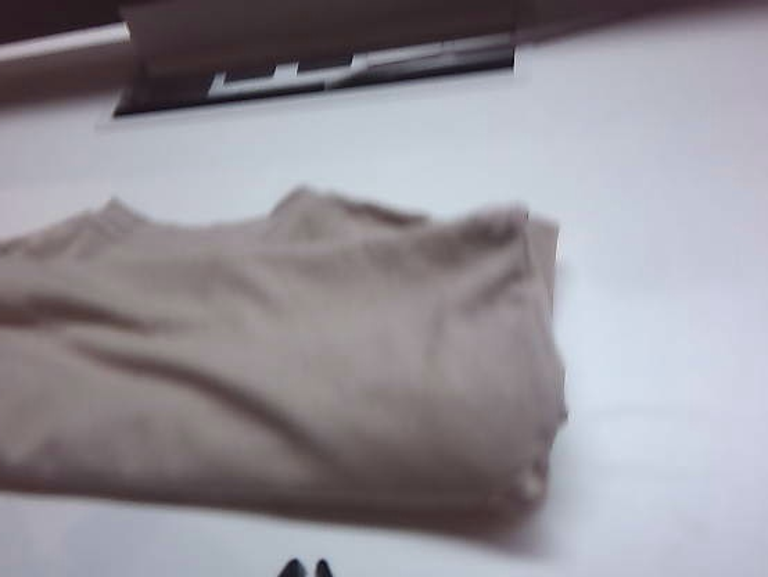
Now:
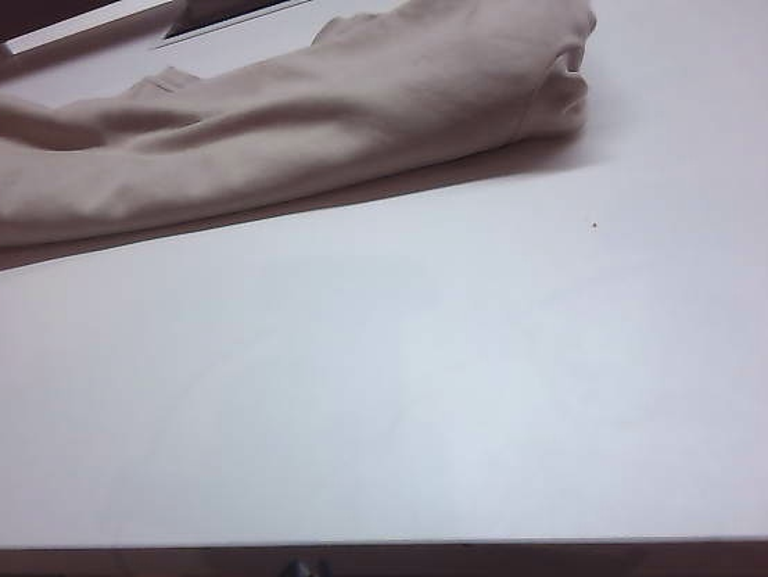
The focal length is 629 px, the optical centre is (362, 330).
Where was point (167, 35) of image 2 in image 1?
[116, 109]
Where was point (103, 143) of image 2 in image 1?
[35, 324]
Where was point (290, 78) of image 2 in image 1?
[242, 292]
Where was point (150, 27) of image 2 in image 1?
[98, 85]
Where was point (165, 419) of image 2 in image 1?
out of view
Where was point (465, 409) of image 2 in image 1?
out of view
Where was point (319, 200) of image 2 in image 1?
[261, 505]
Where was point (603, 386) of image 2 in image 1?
out of view
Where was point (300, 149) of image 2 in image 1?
[242, 454]
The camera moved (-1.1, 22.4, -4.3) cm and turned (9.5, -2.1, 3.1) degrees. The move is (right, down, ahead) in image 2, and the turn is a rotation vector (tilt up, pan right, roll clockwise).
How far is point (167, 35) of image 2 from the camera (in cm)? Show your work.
Match in image 1: (116, 109)
Lens distortion: small
With the camera's turn undone = (116, 109) rotated by (-9.5, 2.1, -3.1) degrees = (143, 235)
Parallax in y = 235 - 35 = 200 px
Pixels from centre = 235 - 330 = -95 px
Depth = (focal length · move down - pixels from centre · move ahead) / parallax = (629 · 22.4 - (-95) · (-4.3)) / 200 = (14089.6 - 408.5) / 200 = 13681.1 / 200 = 68.4 cm
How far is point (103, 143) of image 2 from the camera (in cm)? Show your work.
Match in image 1: (35, 324)
Lens distortion: small
With the camera's turn undone = (35, 324) rotated by (-9.5, 2.1, -3.1) degrees = (62, 445)
Parallax in y = 445 - 143 = 302 px
Pixels from centre = 445 - 330 = 115 px
Depth = (focal length · move down - pixels from centre · move ahead) / parallax = (629 · 22.4 - 115 · (-4.3)) / 302 = (14089.6 - (-494.5)) / 302 = 14584.1 / 302 = 48.3 cm
